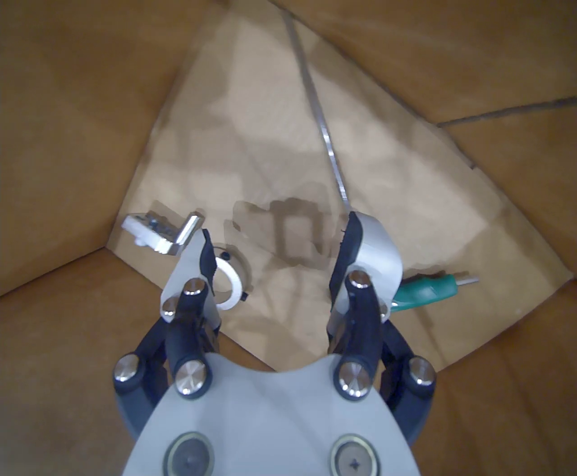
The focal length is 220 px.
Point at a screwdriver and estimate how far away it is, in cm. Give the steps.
Position in the image: (423, 291)
Endpoints: (430, 277), (436, 301)
Apparent size = √((436 - 430)² + (301 - 277)²) = 25 px
Actual size ≈ 1.5 cm
Distance from the camera = focal length × actual size / apparent size = 220 × 1.5 / 25 = 13.2 cm
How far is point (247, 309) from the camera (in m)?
0.179
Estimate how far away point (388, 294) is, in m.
0.080
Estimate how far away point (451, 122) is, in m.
0.100
